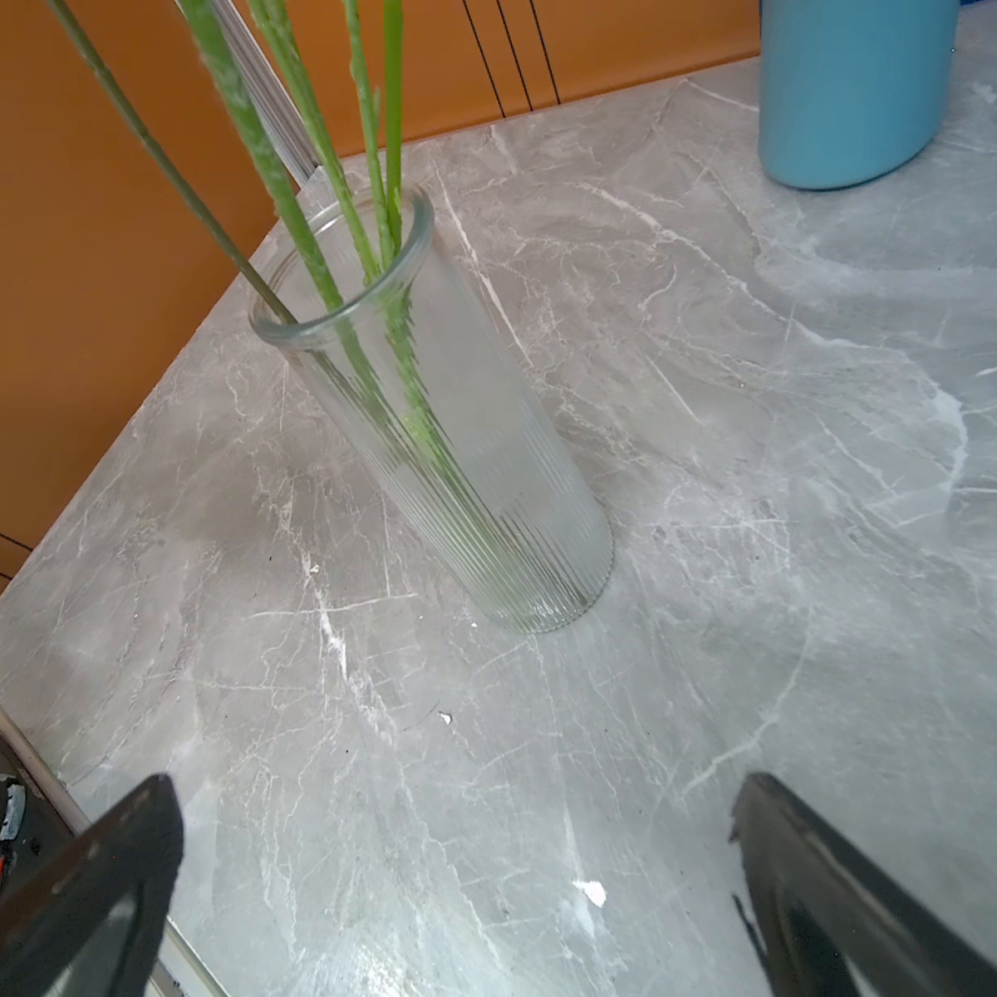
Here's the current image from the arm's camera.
To get the blue vase at <856, 60> straight ahead of the gripper, up or down in its camera view?
up
How far does the hand need to go straight ahead to be even with the blue vase at <856, 60>?
30.3 centimeters
how much do we shift the wrist sideways to center the fingers on the blue vase at <856, 60>
22.1 centimeters to the right
